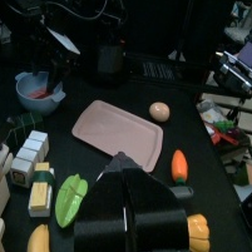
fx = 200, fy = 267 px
the point at column 39, row 9 depth value: 40.9 centimetres
measured depth of the bowl at column 38, row 92: 57.1 centimetres
distance from camera to the point at column 157, row 122: 59.8 centimetres
